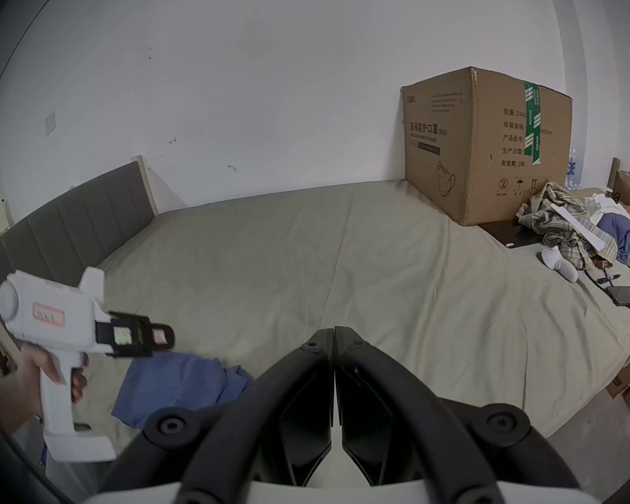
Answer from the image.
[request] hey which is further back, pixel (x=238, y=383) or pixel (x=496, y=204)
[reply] pixel (x=496, y=204)
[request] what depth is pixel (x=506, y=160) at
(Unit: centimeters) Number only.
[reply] 51.0
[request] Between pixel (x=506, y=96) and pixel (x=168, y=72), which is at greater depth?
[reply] pixel (x=168, y=72)
